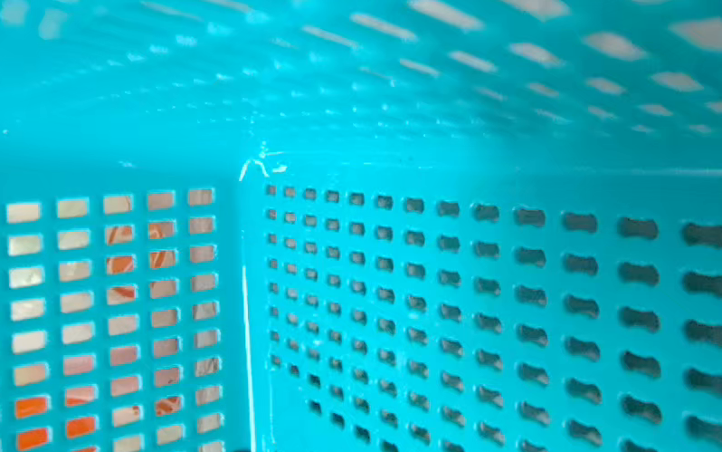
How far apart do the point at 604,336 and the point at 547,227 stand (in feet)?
0.093

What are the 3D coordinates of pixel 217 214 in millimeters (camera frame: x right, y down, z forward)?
(-57, -7, 292)

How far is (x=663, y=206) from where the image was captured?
0.399 feet

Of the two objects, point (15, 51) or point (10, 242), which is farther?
point (10, 242)

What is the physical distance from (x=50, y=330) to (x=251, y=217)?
0.077 m

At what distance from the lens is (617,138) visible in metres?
0.124

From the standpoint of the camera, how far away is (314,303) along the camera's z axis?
0.251 m

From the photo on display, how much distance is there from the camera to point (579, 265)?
0.143 meters

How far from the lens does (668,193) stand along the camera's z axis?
0.120m

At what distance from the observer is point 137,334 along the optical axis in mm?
285

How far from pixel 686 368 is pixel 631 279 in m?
0.021

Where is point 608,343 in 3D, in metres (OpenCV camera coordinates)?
(0.058, 0.026, 0.137)

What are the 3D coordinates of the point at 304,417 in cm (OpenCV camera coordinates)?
(-1.7, 6.7, 26.2)

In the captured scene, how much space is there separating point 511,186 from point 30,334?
0.642ft

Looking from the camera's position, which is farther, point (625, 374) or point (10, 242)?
point (10, 242)

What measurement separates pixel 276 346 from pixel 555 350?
0.148 meters

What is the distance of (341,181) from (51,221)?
0.115 meters

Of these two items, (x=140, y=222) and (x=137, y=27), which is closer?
(x=137, y=27)

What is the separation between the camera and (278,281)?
271 millimetres

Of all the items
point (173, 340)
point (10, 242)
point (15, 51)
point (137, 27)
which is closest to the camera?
point (137, 27)

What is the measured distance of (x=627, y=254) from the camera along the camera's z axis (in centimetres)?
13.1

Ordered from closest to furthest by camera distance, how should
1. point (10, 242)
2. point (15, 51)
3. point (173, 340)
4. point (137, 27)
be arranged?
point (137, 27) < point (15, 51) < point (10, 242) < point (173, 340)

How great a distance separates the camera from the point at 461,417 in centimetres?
18.8
